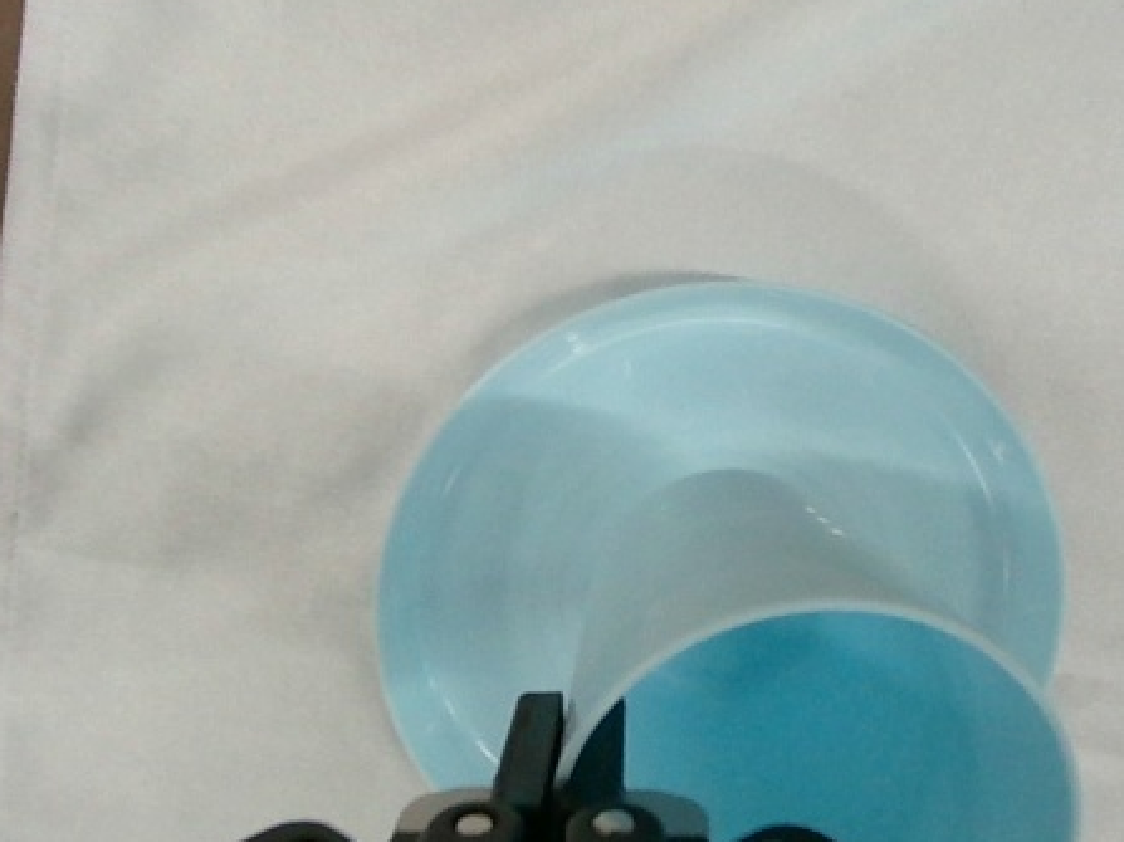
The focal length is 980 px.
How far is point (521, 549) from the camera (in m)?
0.27
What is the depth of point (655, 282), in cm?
25.6
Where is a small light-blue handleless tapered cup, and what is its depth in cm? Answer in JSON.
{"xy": [730, 508], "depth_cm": 23.9}
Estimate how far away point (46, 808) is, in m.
0.29
